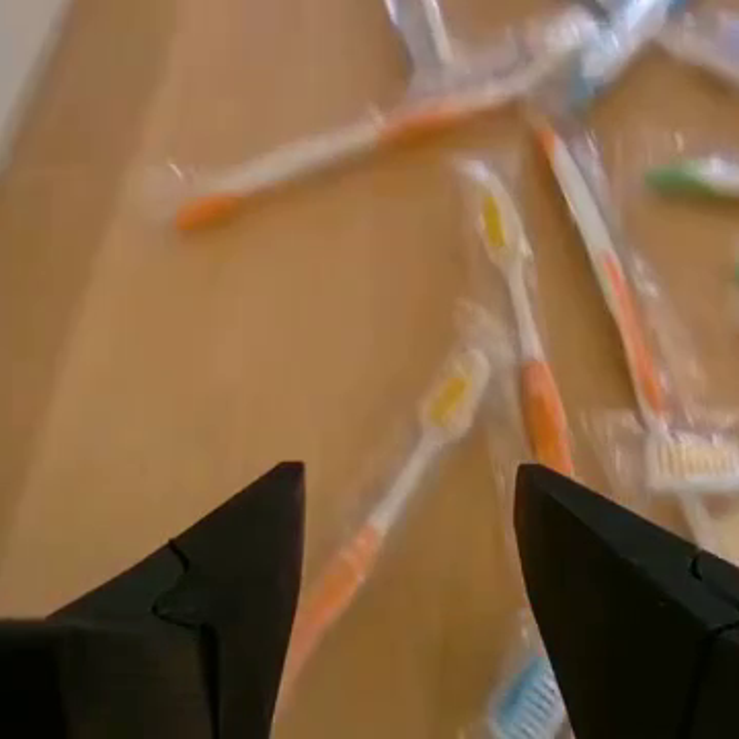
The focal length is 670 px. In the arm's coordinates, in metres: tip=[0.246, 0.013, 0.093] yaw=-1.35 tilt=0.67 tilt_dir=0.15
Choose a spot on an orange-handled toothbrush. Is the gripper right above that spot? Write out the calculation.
Orange-handled toothbrush: at (407, 471)
Where the gripper would land: (364, 540)
Gap right in the picture ≈ 0.014 m
Gap up in the picture ≈ 0.022 m
Picture right, in the arm's axes = (cos(yaw), sin(yaw)) = (cos(-1.35), sin(-1.35)) = (0.219, -0.976)
Picture up, in the arm's axes = (-sin(yaw), cos(yaw)) = (0.976, 0.219)
Move = gap right × picture right + gap up × picture up = 0.014 × (0.219, -0.976) + 0.022 × (0.976, 0.219) = (0.025, -0.009) m
Target = tip + move = (0.246, 0.013) + (0.025, -0.009) = (0.271, 0.004) m
Distance to move = √(0.025² + (-0.009)²) = 0.027 m
Lined up (within 0.02 m)? 0.027 ≥ 0.02, so no
